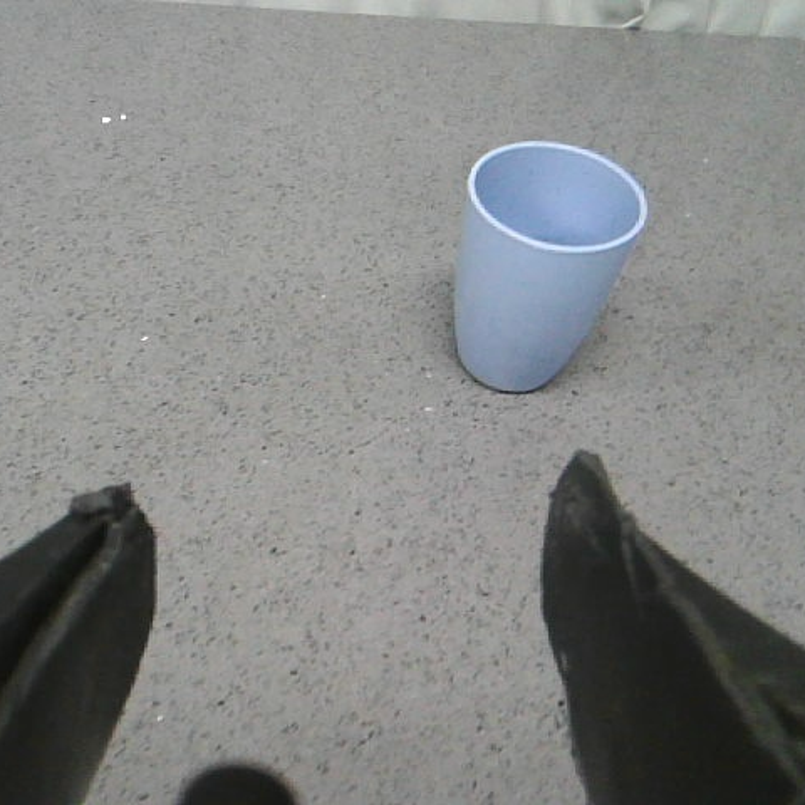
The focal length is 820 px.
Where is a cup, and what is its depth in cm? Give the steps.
Location: (555, 213)
Endpoints: (532, 389), (564, 145)
Apparent span = sqrt((564 - 532)**2 + (389 - 145)**2) = 246 px
Actual span ~ 11.9 cm
Depth = focal length * actual span / apparent span = 820 * 11.9 / 246 = 39.7 cm
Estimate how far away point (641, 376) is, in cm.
43.7
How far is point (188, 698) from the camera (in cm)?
30.5
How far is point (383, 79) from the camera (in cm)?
62.8
